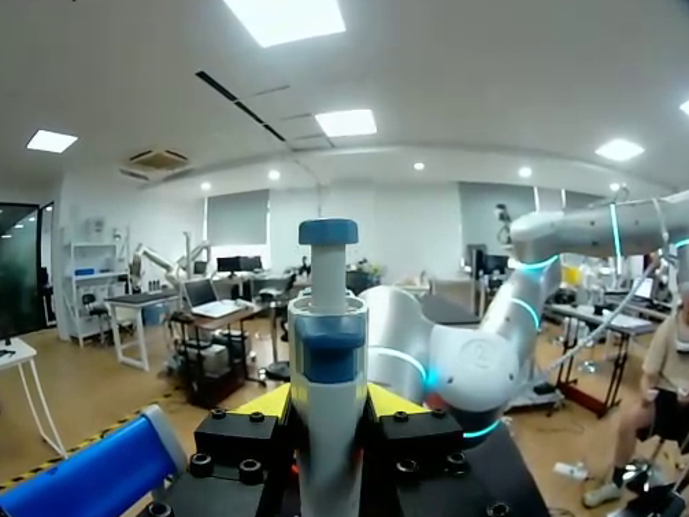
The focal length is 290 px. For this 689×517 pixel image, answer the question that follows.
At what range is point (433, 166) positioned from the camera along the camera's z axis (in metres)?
4.306

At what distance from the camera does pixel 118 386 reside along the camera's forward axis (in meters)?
1.912

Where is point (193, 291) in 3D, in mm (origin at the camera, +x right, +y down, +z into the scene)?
(-1172, 246, 2047)

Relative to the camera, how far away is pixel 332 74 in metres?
2.057

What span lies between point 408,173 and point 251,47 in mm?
3655

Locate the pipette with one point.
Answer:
(322, 375)

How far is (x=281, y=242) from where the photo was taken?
5.624m

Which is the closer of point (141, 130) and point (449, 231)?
point (141, 130)

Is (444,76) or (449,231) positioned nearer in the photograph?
(444,76)

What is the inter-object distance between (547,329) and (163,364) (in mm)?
5407

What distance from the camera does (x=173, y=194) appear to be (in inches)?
201.48

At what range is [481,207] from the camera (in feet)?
16.370

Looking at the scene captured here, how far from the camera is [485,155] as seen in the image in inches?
140.35

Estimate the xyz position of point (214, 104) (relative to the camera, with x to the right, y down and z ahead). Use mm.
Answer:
(-1210, -1496, 2307)

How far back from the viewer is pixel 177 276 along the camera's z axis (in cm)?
243.9

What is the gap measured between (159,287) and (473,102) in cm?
414.6

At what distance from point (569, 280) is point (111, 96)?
620.3 centimetres

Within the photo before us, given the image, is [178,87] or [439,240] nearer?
[178,87]
